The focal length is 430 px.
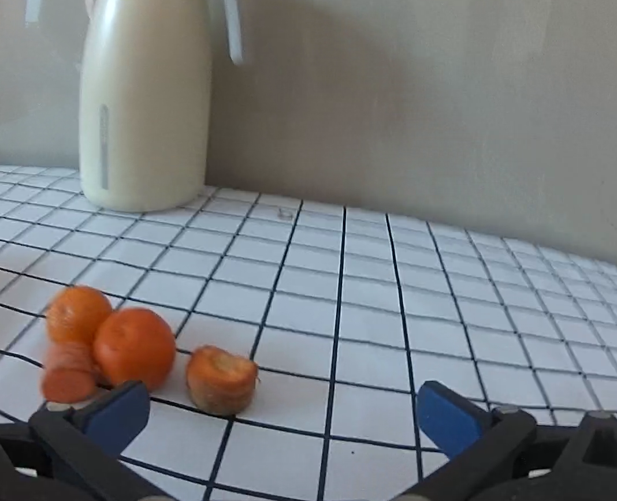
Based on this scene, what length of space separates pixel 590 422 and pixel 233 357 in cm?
16.5

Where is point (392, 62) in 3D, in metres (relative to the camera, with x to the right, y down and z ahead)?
(0.093, -0.206, 0.433)

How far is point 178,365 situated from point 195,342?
23 millimetres

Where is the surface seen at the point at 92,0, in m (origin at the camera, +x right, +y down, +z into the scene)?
(-0.261, -0.319, 0.421)

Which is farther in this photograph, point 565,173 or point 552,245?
point 552,245

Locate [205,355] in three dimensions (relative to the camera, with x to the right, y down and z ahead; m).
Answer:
(-0.050, 0.051, 0.203)

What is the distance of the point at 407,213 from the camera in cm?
50.1

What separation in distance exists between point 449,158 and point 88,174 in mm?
389

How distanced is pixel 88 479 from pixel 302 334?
0.215 metres

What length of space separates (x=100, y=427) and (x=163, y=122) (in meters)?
0.327

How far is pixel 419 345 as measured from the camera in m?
0.274

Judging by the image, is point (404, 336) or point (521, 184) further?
point (521, 184)

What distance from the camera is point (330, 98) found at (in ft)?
1.495

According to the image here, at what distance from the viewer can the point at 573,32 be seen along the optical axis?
386 millimetres

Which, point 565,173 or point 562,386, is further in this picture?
point 565,173

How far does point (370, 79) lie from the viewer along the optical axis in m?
0.443

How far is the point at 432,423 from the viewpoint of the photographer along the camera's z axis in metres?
0.118

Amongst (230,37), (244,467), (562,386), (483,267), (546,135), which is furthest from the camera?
(546,135)

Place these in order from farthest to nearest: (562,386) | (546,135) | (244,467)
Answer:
(546,135)
(562,386)
(244,467)

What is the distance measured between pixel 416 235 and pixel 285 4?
28.8cm

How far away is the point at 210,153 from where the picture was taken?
49.2 cm

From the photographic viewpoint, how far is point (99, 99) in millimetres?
342

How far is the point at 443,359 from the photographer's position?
265mm
